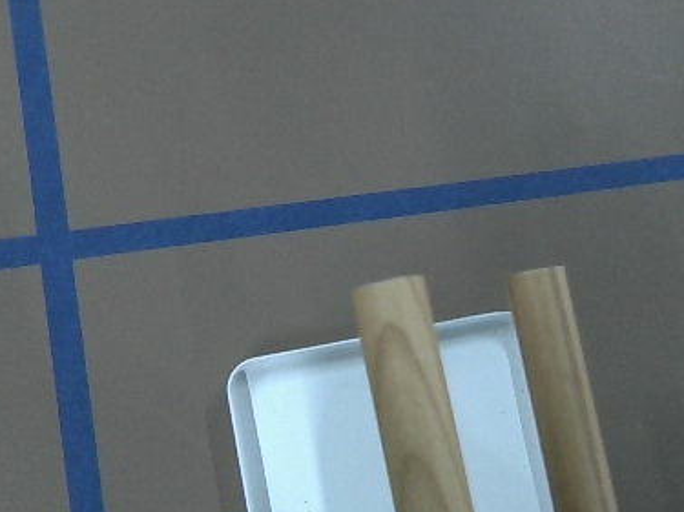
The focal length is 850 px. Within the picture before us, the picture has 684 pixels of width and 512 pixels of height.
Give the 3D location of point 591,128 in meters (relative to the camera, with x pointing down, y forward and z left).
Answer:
(-0.049, 0.318, -0.095)

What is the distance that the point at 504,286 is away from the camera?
0.302 m

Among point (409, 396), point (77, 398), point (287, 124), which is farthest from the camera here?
point (287, 124)

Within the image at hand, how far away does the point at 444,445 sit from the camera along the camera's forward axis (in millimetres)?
155

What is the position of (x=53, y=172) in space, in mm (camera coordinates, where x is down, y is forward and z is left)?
(-28, 294, 95)

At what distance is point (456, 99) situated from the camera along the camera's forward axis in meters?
0.314

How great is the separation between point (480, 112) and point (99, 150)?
0.444 ft

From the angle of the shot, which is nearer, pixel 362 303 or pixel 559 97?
pixel 362 303

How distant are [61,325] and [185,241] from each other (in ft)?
0.157

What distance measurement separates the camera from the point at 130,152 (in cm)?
29.8

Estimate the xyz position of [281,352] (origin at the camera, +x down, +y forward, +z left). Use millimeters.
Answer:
(32, 282, 20)

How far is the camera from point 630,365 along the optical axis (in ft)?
0.987

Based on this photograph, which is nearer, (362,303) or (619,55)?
(362,303)

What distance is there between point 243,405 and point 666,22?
22.0 centimetres

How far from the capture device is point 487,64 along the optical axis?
1.045 feet

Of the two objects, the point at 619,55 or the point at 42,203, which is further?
the point at 619,55

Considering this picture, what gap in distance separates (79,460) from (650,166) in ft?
0.747

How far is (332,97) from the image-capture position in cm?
31.0

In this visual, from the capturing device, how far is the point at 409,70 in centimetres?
31.5

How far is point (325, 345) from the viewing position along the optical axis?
28.5 centimetres

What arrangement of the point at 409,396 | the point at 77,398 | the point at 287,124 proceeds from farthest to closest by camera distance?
the point at 287,124 > the point at 77,398 > the point at 409,396

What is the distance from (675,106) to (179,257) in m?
0.196
